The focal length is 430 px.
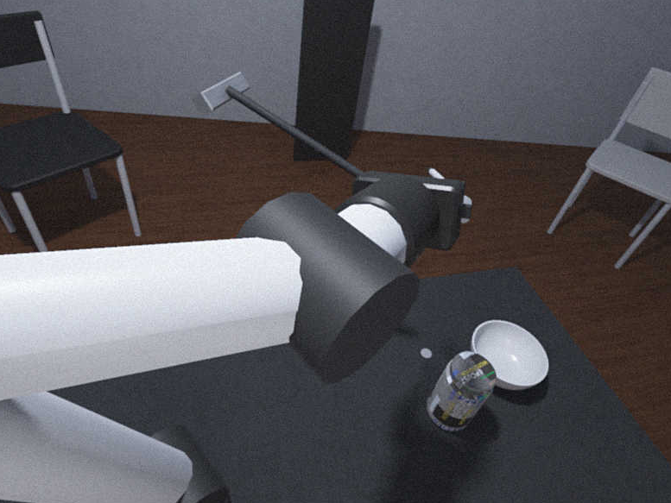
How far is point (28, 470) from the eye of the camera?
24.0 centimetres

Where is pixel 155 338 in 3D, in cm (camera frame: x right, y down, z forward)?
(-8.0, 3.9, 18.8)

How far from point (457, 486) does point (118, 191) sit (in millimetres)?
2175

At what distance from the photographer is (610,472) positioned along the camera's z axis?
0.63 metres

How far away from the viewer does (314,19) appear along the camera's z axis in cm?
210.7

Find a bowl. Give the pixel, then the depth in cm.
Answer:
(510, 354), 75.8 cm

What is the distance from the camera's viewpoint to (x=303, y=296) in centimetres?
22.0

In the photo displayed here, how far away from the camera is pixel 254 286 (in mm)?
209

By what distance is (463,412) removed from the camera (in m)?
0.60

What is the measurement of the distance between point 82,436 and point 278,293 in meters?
0.18

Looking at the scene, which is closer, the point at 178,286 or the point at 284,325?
the point at 178,286

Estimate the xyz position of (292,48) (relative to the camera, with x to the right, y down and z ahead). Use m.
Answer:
(-0.267, -1.250, 2.633)

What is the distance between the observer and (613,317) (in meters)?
2.02

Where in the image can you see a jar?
[461, 391]

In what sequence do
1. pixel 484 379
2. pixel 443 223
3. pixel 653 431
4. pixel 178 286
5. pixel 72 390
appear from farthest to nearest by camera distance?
pixel 653 431, pixel 72 390, pixel 484 379, pixel 443 223, pixel 178 286

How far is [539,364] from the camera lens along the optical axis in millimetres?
716

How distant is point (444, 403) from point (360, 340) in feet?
1.43

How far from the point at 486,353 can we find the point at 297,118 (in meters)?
2.00

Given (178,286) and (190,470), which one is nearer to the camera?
(178,286)
